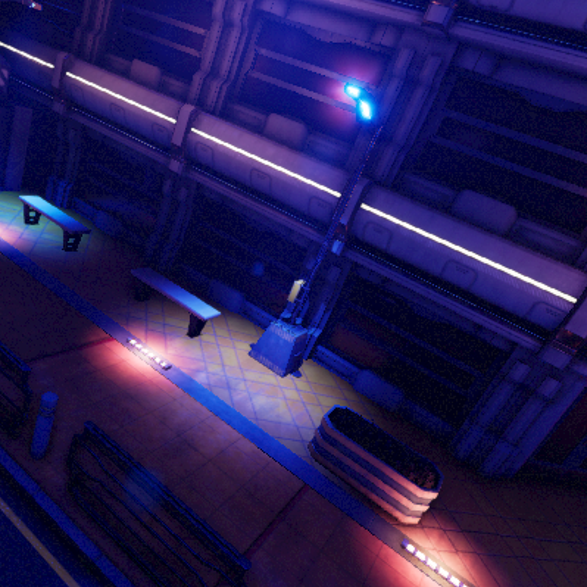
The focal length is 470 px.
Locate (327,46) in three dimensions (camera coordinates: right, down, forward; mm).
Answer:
(701, -5793, 11591)

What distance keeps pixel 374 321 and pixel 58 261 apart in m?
8.37

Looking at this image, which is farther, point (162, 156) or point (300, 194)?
point (162, 156)

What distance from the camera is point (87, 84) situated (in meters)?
13.3

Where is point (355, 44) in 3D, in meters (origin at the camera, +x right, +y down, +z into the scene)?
(1.30, -5.61, 11.25)

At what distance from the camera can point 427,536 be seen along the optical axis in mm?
8214

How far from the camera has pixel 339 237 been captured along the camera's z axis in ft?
35.5

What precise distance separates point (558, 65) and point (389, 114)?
9.95 ft

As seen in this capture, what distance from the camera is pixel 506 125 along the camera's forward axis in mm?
10305

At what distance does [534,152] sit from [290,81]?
5.76 meters

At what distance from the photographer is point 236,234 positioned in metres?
13.4

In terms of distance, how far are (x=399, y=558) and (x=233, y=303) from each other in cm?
776

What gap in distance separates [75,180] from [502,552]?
15554 millimetres

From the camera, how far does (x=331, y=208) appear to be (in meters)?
10.7

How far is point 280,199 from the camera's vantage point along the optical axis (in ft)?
37.7

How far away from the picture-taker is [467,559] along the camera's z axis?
8107mm

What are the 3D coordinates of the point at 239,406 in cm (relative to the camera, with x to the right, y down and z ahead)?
(-114, 230, 934)

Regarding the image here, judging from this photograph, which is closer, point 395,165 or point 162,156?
point 395,165

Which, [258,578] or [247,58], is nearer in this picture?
[258,578]

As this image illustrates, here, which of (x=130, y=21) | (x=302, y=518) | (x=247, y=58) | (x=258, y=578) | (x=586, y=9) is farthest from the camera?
(x=130, y=21)

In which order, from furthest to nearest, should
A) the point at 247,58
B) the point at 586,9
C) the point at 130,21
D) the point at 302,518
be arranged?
the point at 130,21 → the point at 247,58 → the point at 586,9 → the point at 302,518

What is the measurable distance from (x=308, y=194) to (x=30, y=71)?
10508 millimetres

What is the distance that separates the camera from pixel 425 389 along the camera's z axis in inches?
461
